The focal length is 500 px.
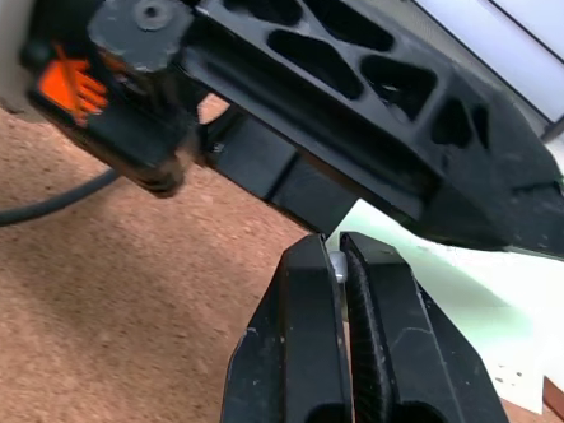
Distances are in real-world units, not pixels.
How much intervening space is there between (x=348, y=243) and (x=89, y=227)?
0.139 m

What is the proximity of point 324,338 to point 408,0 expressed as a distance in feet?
2.256

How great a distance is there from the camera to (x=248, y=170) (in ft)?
0.436

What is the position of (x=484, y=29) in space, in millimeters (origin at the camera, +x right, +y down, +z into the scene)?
(258, -231, 625)

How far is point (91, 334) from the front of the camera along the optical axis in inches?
6.63

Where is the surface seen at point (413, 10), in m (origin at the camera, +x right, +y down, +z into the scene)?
(0.170, -0.260, 0.638)

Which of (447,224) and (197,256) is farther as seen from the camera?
(197,256)

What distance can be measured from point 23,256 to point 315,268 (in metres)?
0.136

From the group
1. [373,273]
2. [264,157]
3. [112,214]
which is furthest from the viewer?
[112,214]

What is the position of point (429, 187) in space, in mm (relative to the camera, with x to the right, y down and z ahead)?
(26, -4, 87)

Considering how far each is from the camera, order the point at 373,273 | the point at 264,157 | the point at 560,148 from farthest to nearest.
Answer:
the point at 560,148
the point at 264,157
the point at 373,273

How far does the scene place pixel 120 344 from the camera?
171 mm

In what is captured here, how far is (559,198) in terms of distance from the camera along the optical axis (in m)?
0.098

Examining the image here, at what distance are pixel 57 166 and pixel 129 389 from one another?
99 mm

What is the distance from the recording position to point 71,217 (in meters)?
0.194

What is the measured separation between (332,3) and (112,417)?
13.6cm

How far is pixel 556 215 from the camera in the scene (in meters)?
0.097

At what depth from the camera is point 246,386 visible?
64 mm

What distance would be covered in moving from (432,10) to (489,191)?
2.148 feet

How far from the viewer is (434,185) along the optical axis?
0.086m

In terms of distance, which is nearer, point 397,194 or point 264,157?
point 397,194

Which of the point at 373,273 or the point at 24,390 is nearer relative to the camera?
the point at 373,273

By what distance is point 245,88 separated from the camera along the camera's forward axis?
0.086 meters
